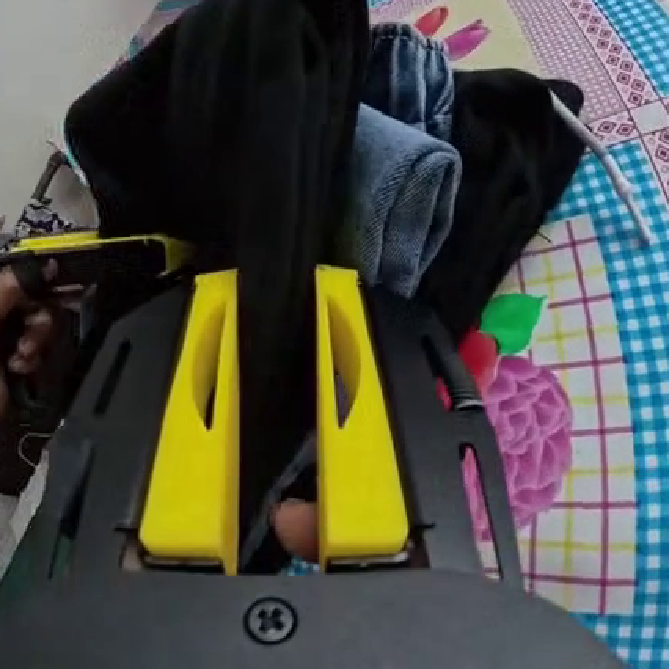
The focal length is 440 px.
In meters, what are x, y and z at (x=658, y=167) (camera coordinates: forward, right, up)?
(0.175, 0.160, 0.075)

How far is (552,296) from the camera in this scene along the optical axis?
198 mm

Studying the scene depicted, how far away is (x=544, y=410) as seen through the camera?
184 millimetres

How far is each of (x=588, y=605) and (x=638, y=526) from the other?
0.116 feet

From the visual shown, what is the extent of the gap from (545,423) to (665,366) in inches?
2.20

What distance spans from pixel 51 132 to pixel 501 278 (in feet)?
4.92

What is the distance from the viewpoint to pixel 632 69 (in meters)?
0.19

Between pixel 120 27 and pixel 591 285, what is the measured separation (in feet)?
4.72

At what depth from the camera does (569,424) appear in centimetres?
17.5

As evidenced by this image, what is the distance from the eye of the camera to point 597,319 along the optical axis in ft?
0.59

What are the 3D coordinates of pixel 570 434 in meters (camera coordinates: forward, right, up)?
(0.173, 0.100, -0.043)

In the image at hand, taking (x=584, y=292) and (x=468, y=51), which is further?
(x=468, y=51)

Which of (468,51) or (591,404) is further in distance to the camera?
(468,51)

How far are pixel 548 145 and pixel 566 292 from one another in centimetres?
7.0

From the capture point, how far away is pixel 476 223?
186 mm

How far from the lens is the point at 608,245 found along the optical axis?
0.18 m

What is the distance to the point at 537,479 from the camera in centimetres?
17.5

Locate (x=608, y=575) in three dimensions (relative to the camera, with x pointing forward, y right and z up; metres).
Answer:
(0.142, 0.107, -0.094)

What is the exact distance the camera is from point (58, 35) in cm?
91.6

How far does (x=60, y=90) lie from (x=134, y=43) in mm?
277
